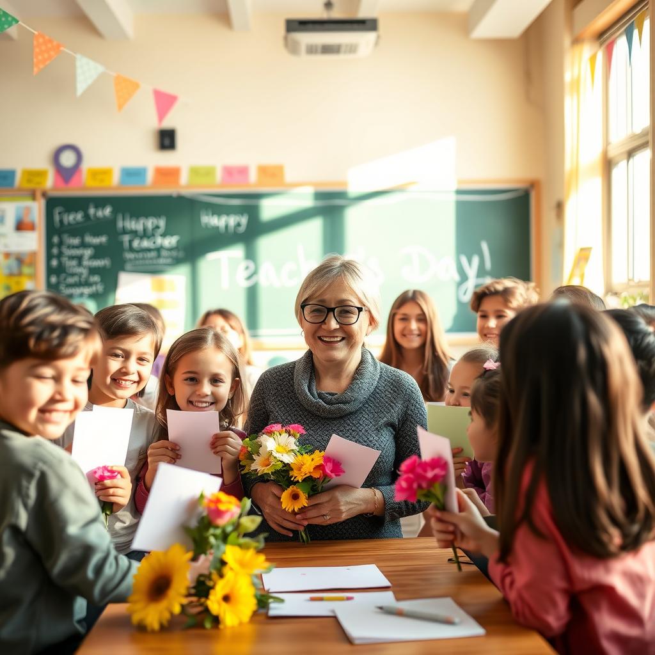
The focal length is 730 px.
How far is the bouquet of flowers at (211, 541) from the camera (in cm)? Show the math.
Opposite edges: (130, 599), (274, 598)
Physical span ~ 24.1 cm
Span in the image = sqrt((274 - 130)**2 + (599 - 598)**2) = 144 px
Depth = focal length * physical span / span in the image = 730 * 24.1 / 144 = 122.2 cm
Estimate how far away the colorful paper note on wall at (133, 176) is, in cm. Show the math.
Opposite edges: (119, 176), (147, 176)
Physical span ~ 18.6 cm
Span in the image = 147 - 119 = 28 px
Depth = focal length * physical span / span in the image = 730 * 18.6 / 28 = 484.9 cm
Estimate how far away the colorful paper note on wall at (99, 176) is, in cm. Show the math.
Opposite edges: (85, 177), (113, 177)
Physical span ~ 18.6 cm
Span in the image = 113 - 85 = 28 px
Depth = focal length * physical span / span in the image = 730 * 18.6 / 28 = 484.9 cm
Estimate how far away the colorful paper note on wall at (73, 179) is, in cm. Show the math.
Opposite edges: (53, 178), (83, 177)
Physical span ~ 19.8 cm
Span in the image = sqrt((83 - 53)**2 + (178 - 177)**2) = 30 px
Depth = focal length * physical span / span in the image = 730 * 19.8 / 30 = 481.8 cm
